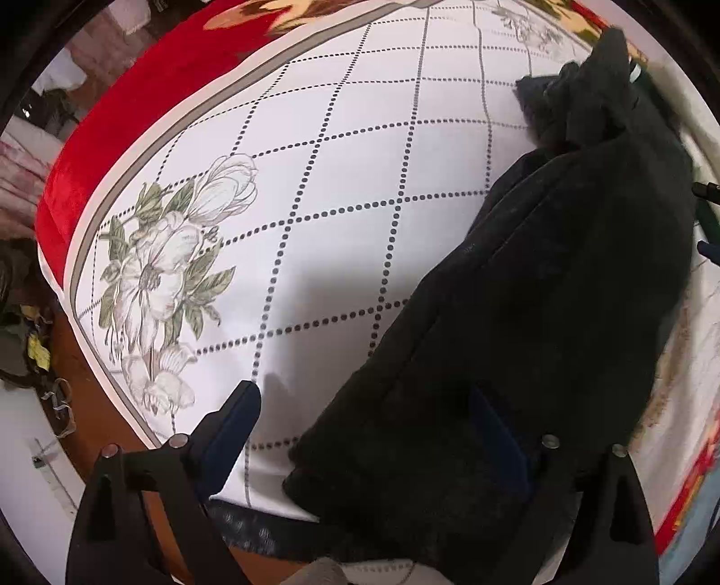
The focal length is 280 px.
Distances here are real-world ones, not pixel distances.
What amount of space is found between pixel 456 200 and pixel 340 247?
72mm

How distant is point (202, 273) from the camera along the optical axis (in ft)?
0.456

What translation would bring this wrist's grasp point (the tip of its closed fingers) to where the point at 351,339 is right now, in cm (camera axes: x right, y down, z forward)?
(-0.6, -1.9, 0.7)

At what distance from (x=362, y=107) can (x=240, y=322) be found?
0.154 m

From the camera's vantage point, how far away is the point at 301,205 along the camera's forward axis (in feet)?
0.467

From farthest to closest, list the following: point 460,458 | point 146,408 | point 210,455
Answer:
1. point 146,408
2. point 460,458
3. point 210,455

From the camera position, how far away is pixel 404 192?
144 millimetres

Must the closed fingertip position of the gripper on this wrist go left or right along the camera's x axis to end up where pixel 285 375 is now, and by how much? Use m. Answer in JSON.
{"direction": "left", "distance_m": 0.040}

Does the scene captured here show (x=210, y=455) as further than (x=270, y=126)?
No

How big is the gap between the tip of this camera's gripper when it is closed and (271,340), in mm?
51

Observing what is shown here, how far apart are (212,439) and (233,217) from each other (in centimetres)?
12.0

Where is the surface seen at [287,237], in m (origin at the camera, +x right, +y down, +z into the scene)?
(-0.041, -0.037, 0.141)

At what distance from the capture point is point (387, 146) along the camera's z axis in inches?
5.74

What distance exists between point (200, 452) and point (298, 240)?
0.111 metres

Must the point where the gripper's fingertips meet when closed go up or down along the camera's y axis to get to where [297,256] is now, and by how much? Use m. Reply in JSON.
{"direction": "up", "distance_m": 0.061}

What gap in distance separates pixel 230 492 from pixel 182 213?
17.7 centimetres

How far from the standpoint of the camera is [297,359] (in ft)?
0.449

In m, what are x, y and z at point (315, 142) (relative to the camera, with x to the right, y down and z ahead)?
(-0.030, -0.100, 0.145)

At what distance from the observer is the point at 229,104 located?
5.75 inches

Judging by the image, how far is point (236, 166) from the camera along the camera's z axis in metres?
0.143

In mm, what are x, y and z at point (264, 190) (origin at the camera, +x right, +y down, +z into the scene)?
(-57, -67, 142)

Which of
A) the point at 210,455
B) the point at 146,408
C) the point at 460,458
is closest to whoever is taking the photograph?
the point at 210,455

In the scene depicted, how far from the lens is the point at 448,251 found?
14.2cm

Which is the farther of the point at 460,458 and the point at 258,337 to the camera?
the point at 258,337

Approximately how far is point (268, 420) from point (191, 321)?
0.235 feet

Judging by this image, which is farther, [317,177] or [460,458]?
[317,177]

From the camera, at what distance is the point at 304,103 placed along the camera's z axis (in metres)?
0.147
